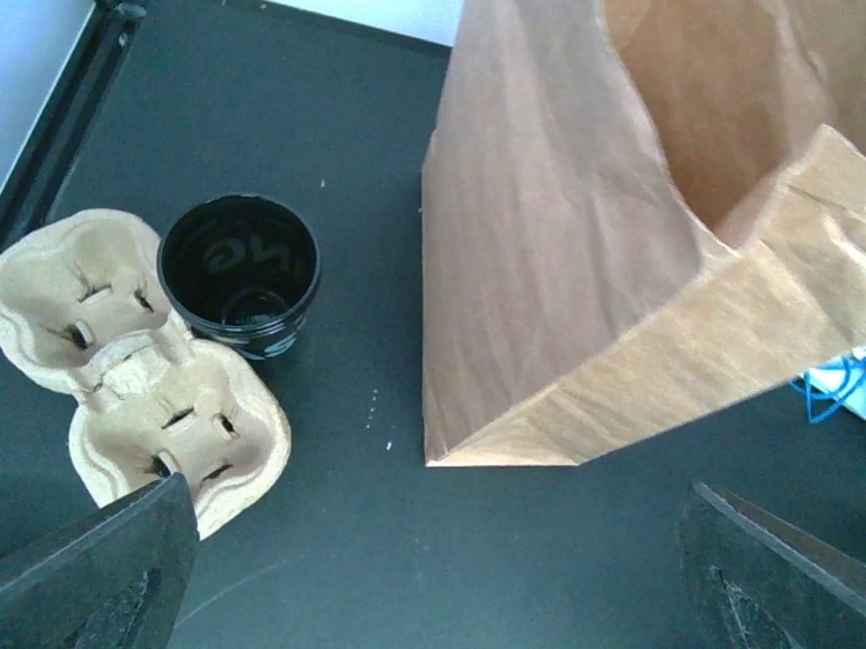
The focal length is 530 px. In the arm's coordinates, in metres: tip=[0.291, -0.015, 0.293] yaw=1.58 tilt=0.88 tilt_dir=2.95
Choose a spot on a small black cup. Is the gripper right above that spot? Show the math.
Small black cup: pixel (240, 279)
Going straight down, the gripper lands at: (339, 544)
Offset right in the image ≈ -0.085 m
Offset up in the image ≈ 0.172 m
Image right, in the arm's axes = (cos(yaw), sin(yaw)) = (cos(1.58), sin(1.58)) = (-0.009, 1.000)
Image up, in the arm's axes = (-sin(yaw), cos(yaw)) = (-1.000, -0.009)
Move = offset right × image right + offset up × image up = -0.085 × (-0.009, 1.000) + 0.172 × (-1.000, -0.009) = (-0.171, -0.087) m
New position = tip + move = (0.291, -0.015) + (-0.171, -0.087) = (0.120, -0.102) m
Distance to move = √((-0.171)² + (-0.087)²) = 0.192 m
Lined up (within 0.02 m)? 0.192 ≥ 0.02, so no
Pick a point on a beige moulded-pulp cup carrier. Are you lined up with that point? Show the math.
Beige moulded-pulp cup carrier: pixel (123, 365)
Going straight down, the gripper lands at: (339, 544)
Offset right in the image ≈ -0.133 m
Offset up in the image ≈ 0.091 m
Image right, in the arm's axes = (cos(yaw), sin(yaw)) = (cos(1.58), sin(1.58)) = (-0.009, 1.000)
Image up, in the arm's axes = (-sin(yaw), cos(yaw)) = (-1.000, -0.009)
Move = offset right × image right + offset up × image up = -0.133 × (-0.009, 1.000) + 0.091 × (-1.000, -0.009) = (-0.090, -0.134) m
New position = tip + move = (0.291, -0.015) + (-0.090, -0.134) = (0.201, -0.149) m
Distance to move = √((-0.090)² + (-0.134)²) = 0.161 m
Lined up (within 0.02 m)? 0.161 ≥ 0.02, so no
